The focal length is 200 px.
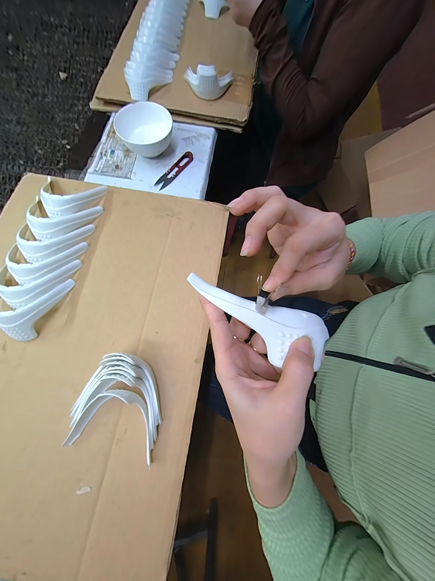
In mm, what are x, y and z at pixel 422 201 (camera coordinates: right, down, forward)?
(460, -200, 438)

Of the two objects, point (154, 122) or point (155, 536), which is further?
point (154, 122)

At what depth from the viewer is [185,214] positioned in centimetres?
35.0

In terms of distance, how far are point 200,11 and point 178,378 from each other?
0.97 meters

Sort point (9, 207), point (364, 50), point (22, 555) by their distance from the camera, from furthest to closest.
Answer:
1. point (364, 50)
2. point (9, 207)
3. point (22, 555)

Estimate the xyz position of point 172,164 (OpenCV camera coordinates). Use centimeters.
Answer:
(-10.4, -29.0, 45.2)

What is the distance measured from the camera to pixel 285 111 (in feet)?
1.65

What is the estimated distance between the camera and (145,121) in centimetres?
44.3

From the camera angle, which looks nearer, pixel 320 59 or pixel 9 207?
pixel 9 207

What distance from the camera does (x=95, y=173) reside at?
1.439ft

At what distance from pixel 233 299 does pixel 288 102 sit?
57.7 centimetres

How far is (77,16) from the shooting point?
63.9 centimetres

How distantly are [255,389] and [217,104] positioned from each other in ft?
2.02

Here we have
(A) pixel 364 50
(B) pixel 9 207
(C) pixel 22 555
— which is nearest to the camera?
(C) pixel 22 555

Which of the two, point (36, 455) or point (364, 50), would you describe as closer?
point (36, 455)

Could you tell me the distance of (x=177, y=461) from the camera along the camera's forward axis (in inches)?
9.75

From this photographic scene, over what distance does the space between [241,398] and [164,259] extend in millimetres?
247

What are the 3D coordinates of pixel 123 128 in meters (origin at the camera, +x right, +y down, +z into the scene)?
(-0.218, -0.376, 0.455)

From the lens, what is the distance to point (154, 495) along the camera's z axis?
23.9 cm

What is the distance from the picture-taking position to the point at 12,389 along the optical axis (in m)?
0.27

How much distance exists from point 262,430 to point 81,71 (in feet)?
3.16

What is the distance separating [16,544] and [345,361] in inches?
16.87

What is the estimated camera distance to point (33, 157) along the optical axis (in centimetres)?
47.4
